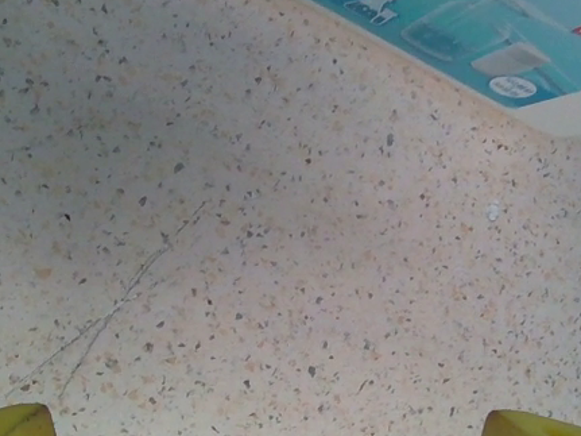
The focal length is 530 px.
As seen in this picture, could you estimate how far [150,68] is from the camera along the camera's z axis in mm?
197

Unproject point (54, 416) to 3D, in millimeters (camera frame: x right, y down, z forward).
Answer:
(-82, 68, 173)

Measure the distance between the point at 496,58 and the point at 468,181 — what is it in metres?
0.057

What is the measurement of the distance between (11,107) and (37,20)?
0.107 ft

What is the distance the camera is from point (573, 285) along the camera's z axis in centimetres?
27.1

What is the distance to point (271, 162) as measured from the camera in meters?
0.213

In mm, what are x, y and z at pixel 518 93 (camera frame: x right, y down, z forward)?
(100, -54, 239)

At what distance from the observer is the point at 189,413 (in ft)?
0.626

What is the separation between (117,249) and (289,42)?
0.358 feet

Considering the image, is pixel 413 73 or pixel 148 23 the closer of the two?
pixel 148 23

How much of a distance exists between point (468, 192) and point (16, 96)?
19.4 cm

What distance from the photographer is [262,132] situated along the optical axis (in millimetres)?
212

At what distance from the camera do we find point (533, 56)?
21.1cm

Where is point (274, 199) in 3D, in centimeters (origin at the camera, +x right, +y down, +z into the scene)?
(-0.7, -0.7, 21.2)

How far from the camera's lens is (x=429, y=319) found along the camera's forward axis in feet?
0.773

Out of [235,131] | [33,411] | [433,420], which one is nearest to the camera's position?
[33,411]

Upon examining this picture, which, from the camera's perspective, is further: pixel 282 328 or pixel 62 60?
pixel 282 328

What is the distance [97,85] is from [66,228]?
2.10 inches

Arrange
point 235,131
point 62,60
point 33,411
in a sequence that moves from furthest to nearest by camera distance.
point 235,131
point 62,60
point 33,411

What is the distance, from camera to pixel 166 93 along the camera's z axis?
0.199 m

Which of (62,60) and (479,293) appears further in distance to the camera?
(479,293)

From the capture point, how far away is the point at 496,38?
0.208 metres

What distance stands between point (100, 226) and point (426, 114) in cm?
15.1
